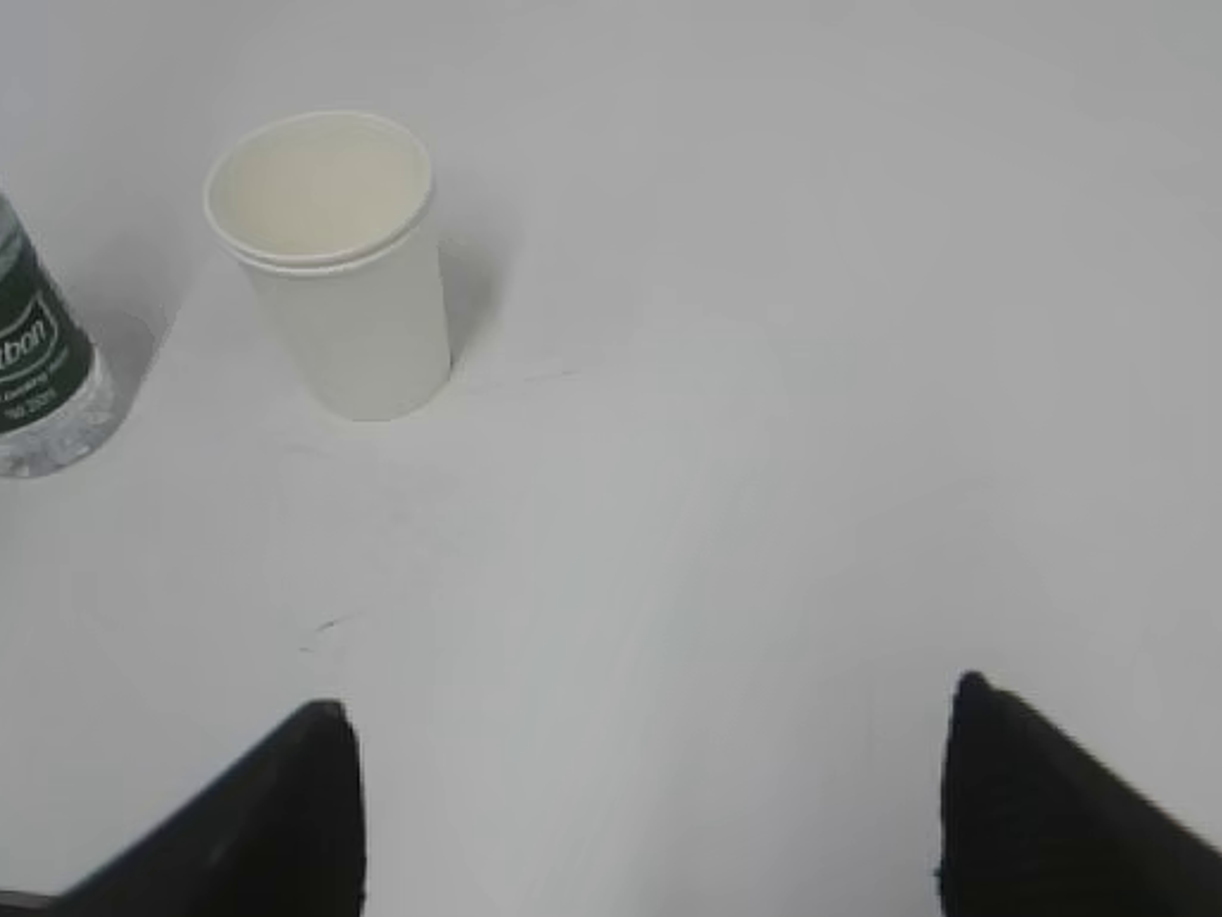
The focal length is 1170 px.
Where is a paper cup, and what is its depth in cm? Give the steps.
Position in the image: (315, 201)
Edges: (267, 311), (427, 212)
Span in the image = √((427 - 267)² + (311 - 212)²) = 188 px
Real span ≈ 6.2 cm
Distance = focal length × real span / span in the image = 1170 × 6.2 / 188 = 38.6 cm
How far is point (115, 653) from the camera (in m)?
0.379
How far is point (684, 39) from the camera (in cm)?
56.8
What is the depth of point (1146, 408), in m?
0.426
